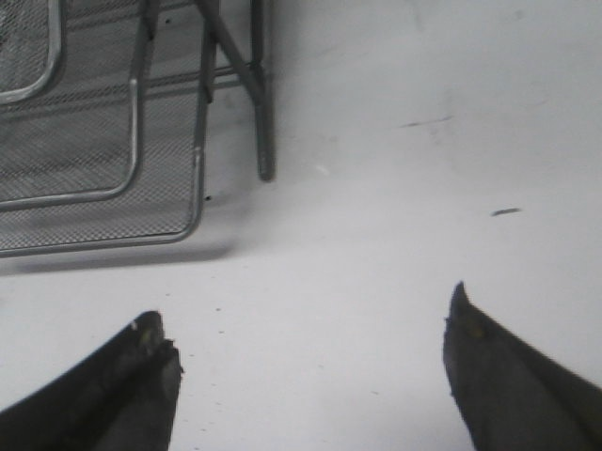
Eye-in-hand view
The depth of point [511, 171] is 285 millimetres.
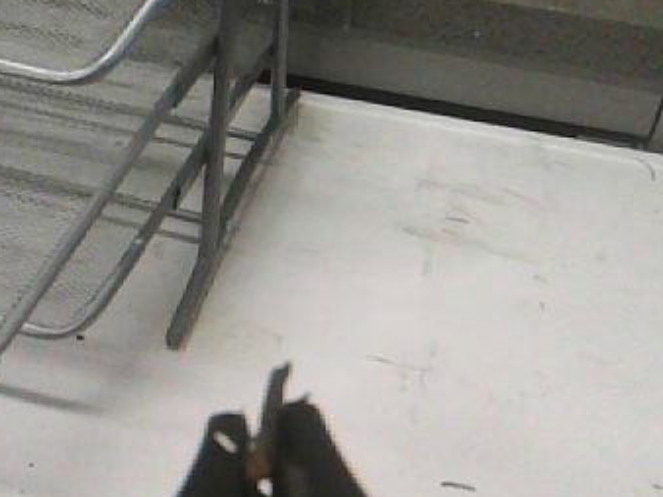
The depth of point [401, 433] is 468 millimetres.
